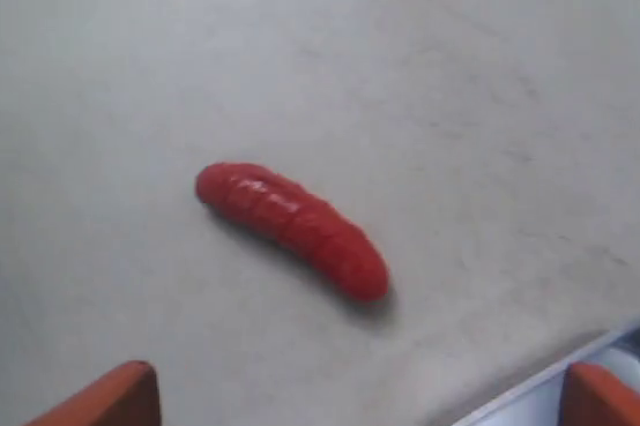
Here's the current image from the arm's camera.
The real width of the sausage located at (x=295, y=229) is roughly 1 inch.
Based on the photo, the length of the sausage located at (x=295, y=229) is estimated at 4 inches.
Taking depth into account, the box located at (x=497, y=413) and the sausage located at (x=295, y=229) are 5 inches apart.
